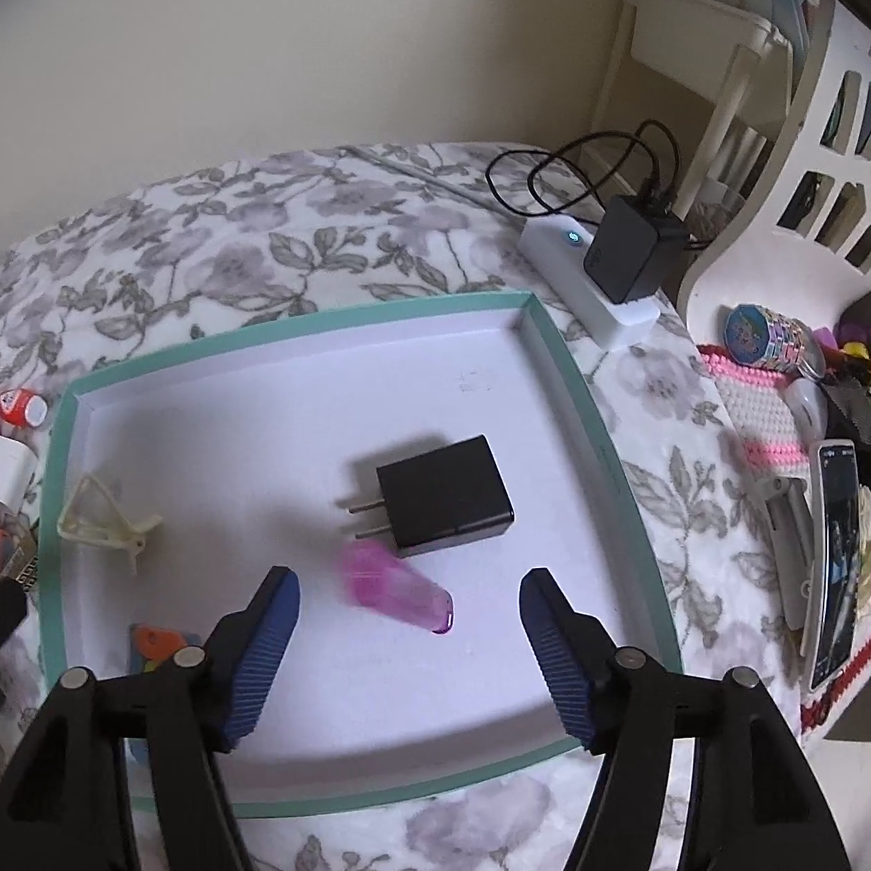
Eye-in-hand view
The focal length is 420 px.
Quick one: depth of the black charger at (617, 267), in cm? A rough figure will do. Close to 22 centimetres.
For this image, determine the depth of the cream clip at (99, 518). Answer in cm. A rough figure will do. It's about 17 centimetres away.
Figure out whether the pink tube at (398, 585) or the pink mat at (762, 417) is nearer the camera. Looks like the pink tube.
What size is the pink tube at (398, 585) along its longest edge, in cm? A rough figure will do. I'd put the pink tube at (398, 585) at 6 centimetres.
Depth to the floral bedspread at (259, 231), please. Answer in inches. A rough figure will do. Roughly 11 inches from the viewpoint.
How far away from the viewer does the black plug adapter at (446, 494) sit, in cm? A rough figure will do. It's roughly 18 centimetres from the lens.
